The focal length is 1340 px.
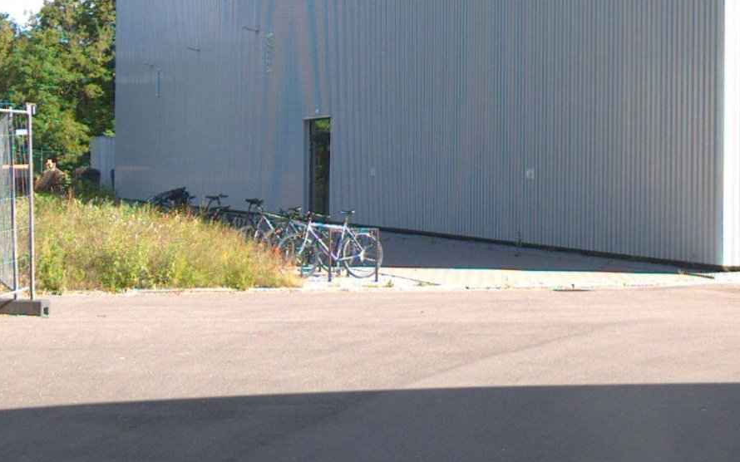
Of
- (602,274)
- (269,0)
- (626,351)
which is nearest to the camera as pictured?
(626,351)

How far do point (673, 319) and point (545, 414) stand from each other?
6014mm

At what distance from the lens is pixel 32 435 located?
7638 millimetres

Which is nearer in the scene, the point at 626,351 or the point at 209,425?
the point at 209,425

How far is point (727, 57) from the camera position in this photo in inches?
848

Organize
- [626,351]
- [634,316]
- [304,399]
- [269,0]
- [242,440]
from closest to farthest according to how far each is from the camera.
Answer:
1. [242,440]
2. [304,399]
3. [626,351]
4. [634,316]
5. [269,0]

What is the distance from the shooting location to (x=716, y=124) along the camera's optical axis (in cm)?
2183

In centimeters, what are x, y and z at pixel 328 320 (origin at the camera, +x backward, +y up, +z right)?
(-1324, -84, -41)

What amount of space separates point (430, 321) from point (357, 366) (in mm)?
3120

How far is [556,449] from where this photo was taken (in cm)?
755

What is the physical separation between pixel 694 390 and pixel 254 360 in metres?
3.34

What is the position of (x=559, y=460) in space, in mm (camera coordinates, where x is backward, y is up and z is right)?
(-7245, -1154, 993)

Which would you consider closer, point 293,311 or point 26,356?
point 26,356

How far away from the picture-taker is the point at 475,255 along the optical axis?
25.8 m

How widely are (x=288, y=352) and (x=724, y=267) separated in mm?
12707

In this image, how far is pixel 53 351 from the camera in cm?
1080

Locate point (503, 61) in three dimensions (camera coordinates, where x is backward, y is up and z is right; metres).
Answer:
(-28.47, 3.42, 2.80)

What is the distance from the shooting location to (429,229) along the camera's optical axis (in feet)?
105

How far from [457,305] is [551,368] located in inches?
203

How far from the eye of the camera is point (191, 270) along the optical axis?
58.6 ft

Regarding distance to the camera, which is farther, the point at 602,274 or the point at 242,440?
the point at 602,274

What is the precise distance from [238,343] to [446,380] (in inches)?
94.6

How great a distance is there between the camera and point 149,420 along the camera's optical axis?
8105 millimetres
